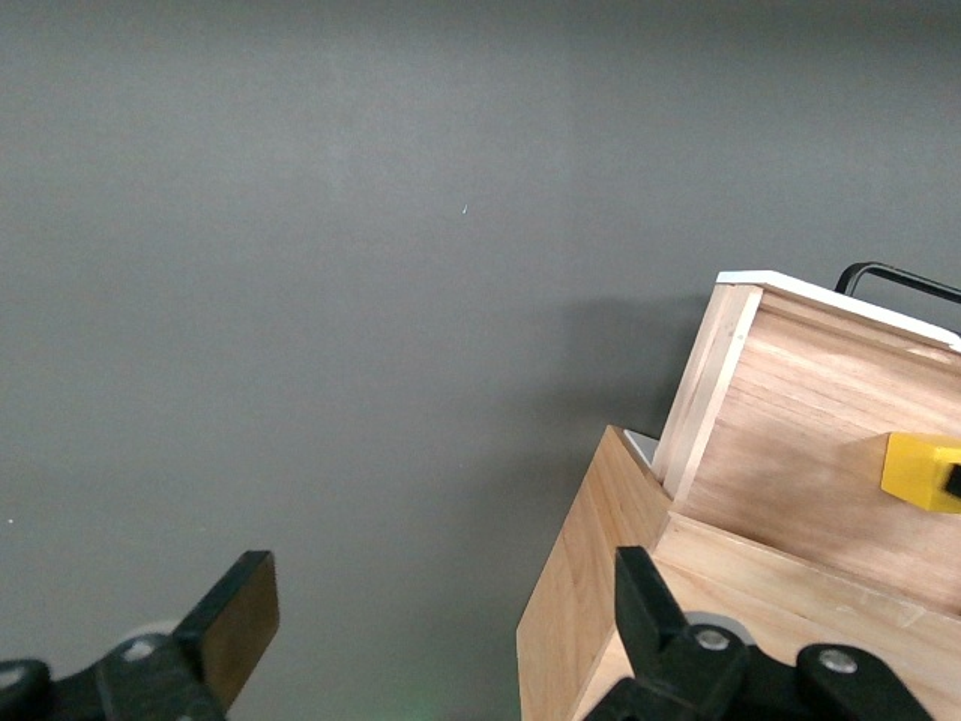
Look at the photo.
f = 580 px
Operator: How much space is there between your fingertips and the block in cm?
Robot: 42.1 cm.
